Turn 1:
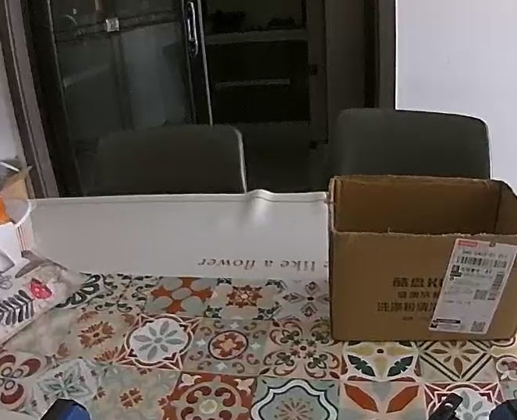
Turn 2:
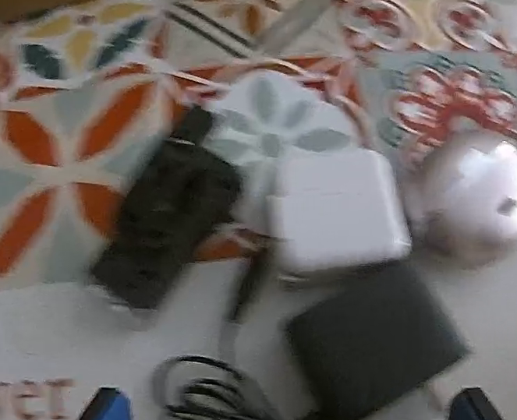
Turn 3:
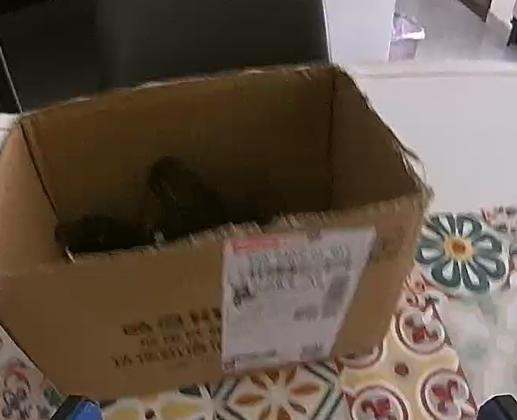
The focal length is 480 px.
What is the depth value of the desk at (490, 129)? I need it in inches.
21.0 inches.
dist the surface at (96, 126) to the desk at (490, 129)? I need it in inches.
17.7 inches.
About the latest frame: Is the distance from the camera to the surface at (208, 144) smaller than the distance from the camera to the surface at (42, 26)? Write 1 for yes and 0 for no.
1
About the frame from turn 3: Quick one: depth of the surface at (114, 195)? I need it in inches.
14.5 inches.
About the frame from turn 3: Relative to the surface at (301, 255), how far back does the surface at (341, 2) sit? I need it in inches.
46.8 inches.
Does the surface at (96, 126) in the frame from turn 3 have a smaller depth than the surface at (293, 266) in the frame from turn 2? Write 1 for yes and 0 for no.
0
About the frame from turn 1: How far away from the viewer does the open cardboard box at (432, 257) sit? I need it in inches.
19.1 inches.
